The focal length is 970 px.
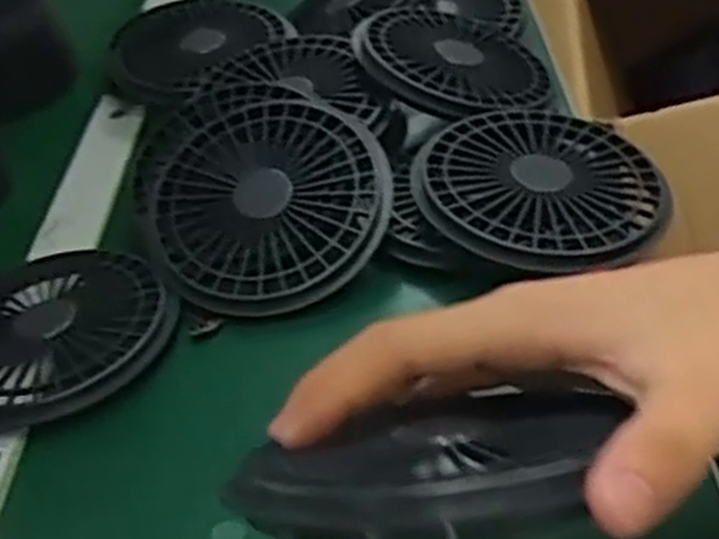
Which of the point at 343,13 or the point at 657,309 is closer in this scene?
the point at 657,309

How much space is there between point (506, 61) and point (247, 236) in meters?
0.224

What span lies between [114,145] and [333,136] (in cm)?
22.7

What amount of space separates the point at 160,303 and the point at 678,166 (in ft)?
1.142

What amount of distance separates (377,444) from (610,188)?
274mm

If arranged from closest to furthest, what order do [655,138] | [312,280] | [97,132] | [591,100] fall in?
[312,280] < [655,138] < [97,132] < [591,100]

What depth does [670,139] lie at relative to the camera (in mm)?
634

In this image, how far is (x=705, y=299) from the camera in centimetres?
30.1

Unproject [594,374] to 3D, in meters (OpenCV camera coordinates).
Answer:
(0.068, 0.030, 0.286)

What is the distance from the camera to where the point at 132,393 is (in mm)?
465

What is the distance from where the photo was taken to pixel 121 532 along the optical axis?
0.467 m

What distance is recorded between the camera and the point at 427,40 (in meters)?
0.625

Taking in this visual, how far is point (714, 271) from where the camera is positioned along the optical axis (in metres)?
0.313

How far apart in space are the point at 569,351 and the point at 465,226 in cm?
20.5

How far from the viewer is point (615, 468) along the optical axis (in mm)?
237

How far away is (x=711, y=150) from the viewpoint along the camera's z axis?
62.8 cm

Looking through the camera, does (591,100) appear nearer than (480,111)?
No

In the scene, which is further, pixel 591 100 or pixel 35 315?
pixel 591 100

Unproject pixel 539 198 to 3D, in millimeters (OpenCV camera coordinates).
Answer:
(93, -37, 507)

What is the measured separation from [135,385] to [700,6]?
0.771 m

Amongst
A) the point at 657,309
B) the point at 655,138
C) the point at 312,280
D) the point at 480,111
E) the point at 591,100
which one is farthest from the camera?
the point at 591,100

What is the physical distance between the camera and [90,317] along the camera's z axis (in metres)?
0.488

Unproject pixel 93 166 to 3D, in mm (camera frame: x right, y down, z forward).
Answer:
(-183, -71, 662)
